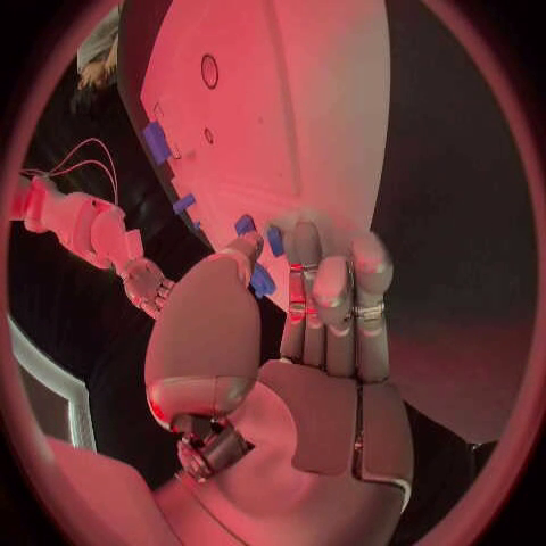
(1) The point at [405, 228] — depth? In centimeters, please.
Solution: I'd say 6.8 cm.
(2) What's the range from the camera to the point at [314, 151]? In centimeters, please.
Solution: I'd say 7.7 cm.
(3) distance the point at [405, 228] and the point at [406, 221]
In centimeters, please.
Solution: roughly 0.4 cm
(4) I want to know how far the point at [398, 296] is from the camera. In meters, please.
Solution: I'd say 0.098 m.
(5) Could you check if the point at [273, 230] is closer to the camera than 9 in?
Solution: yes
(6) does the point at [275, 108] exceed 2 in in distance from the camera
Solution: yes
